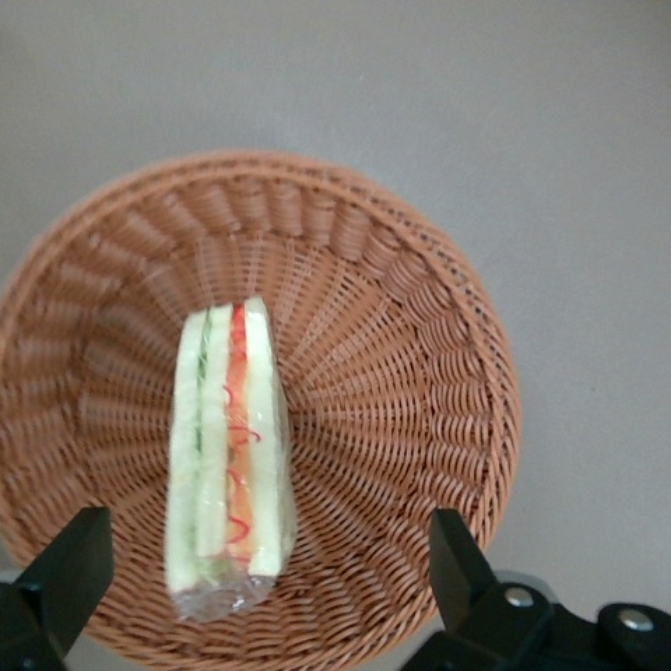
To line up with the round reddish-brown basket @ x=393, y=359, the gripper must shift right.
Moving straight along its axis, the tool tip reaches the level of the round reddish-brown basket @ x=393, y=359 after 174 millimeters.
